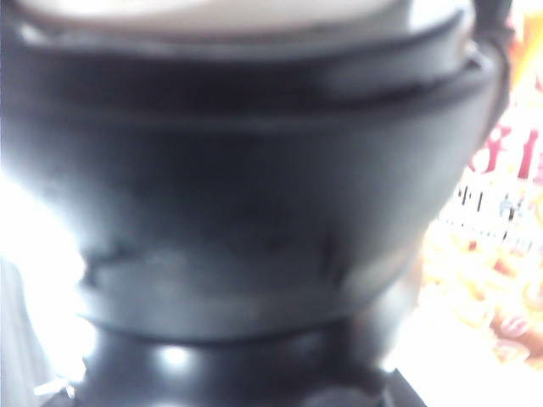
1. depth of the surface at (491, 337)
[A] 7.6 inches
[B] 13.0 inches
A
2. Distance of the surface at (502, 161) from the lens?
[A] 14.4 inches
[B] 3.0 inches
[C] 6.6 inches
C
3. What distance is the surface at (484, 198) from the camera at?
[A] 3.2 inches
[B] 0.7 inches
[C] 1.5 inches
[D] 6.9 inches
D
4. Work out how far the surface at (518, 90) is from the surface at (502, 161). Answer in inches.
1.2 inches
5. Can you measure the surface at (513, 325) to the surface at (529, 281)?
[A] 2.3 inches
[B] 1.0 inches
[C] 1.5 inches
B
6. How far from the camera would you say the surface at (518, 90) is?
[A] 50.0 inches
[B] 12.5 inches
[C] 6.3 inches
[D] 25.0 inches
C
7. Find the distance between the surface at (518, 305) and the camera.
[A] 3.5 inches
[B] 7.0 inches
B
8. At what distance from the camera does the surface at (529, 281) appear?
[A] 17.5 inches
[B] 6.7 inches
[C] 4.1 inches
[D] 10.8 inches
B
